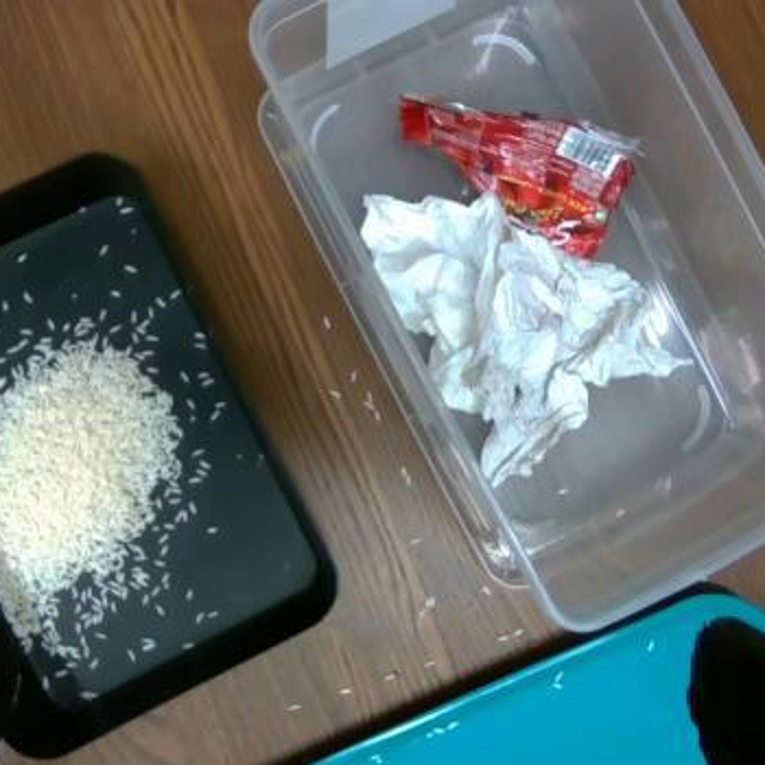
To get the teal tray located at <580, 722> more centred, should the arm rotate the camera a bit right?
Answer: Yes
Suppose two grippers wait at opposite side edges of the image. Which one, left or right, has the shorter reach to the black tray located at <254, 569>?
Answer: Left
